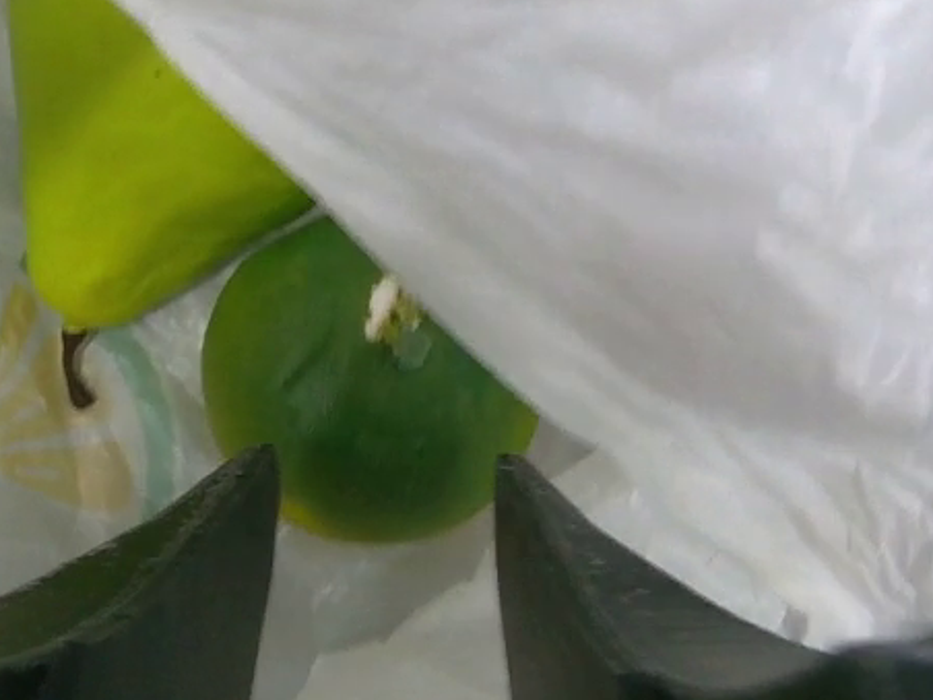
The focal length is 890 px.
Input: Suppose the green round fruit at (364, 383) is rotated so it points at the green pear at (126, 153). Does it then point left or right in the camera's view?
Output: left
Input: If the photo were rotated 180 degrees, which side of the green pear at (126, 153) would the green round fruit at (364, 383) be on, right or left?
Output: left
